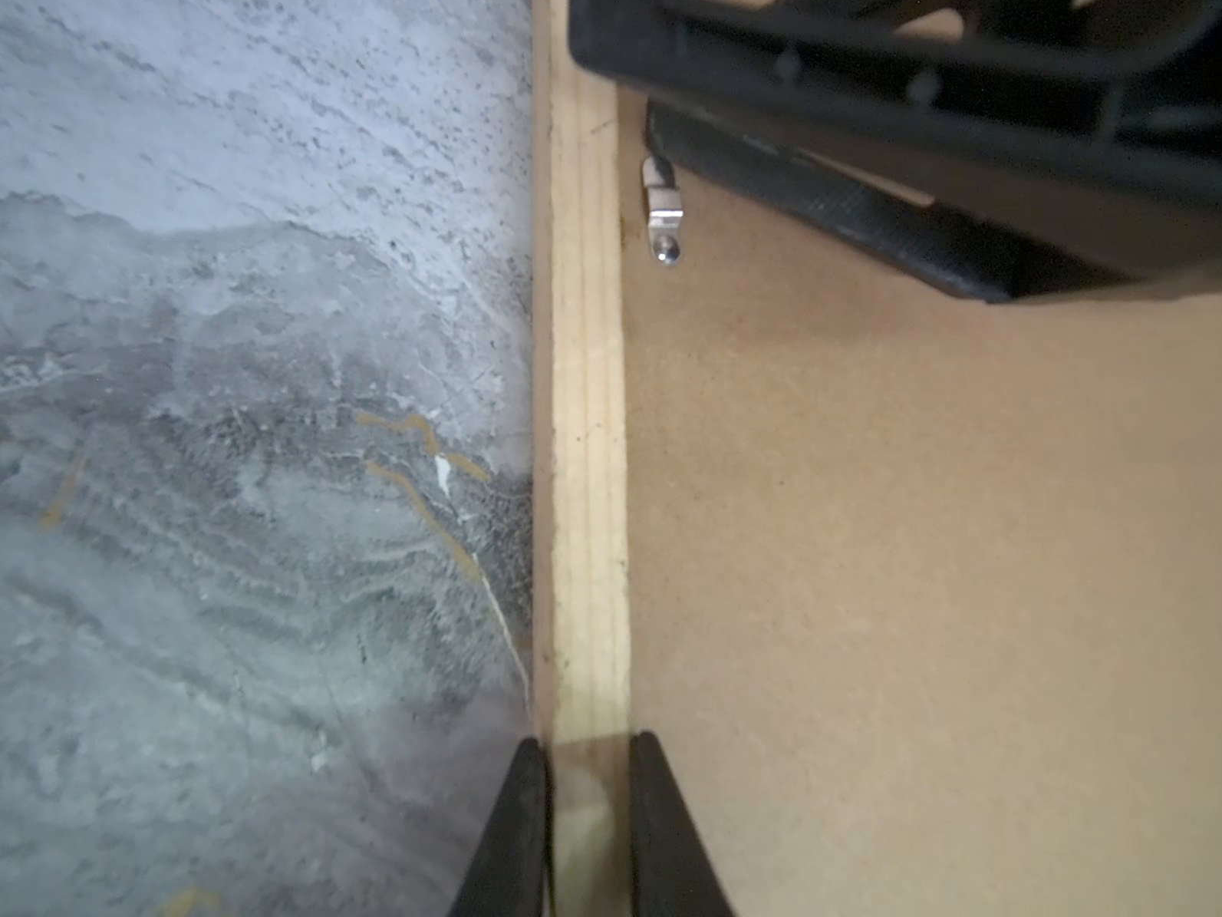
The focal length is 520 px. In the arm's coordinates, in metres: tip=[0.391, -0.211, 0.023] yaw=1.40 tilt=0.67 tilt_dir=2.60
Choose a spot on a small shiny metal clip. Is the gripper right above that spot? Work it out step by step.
Small shiny metal clip: pixel (665, 202)
Where the gripper would land: (582, 771)
Offset right in the picture ≈ 0.018 m
Offset up in the picture ≈ 0.107 m
Picture right, in the arm's axes = (cos(yaw), sin(yaw)) = (cos(1.40), sin(1.40)) = (0.170, 0.985)
Picture up, in the arm's axes = (-sin(yaw), cos(yaw)) = (-0.985, 0.170)
Move = offset right · picture right + offset up · picture up = 0.018 · (0.170, 0.985) + 0.107 · (-0.985, 0.170) = (-0.102, 0.036) m
Goal = tip + move = (0.391, -0.211) + (-0.102, 0.036) = (0.289, -0.175) m
Length of the move = √((-0.102)² + 0.036²) = 0.108 m
Lined up (within 0.02 m)? 0.108 ≥ 0.02, so no
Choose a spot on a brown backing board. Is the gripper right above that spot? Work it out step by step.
Brown backing board: pixel (982, 528)
Where the gripper would land: (582, 771)
Offset right in the picture ≈ 0.094 m
Offset up in the picture ≈ 0.042 m
Picture right, in the arm's axes = (cos(yaw), sin(yaw)) = (cos(1.40), sin(1.40)) = (0.170, 0.985)
Picture up, in the arm's axes = (-sin(yaw), cos(yaw)) = (-0.985, 0.170)
Move = offset right · picture right + offset up · picture up = 0.094 · (0.170, 0.985) + 0.042 · (-0.985, 0.170) = (-0.025, 0.100) m
Goal = tip + move = (0.391, -0.211) + (-0.025, 0.100) = (0.366, -0.111) m
Length of the move = √((-0.025)² + 0.100²) = 0.103 m
Lined up (within 0.02 m)? 0.103 ≥ 0.02, so no
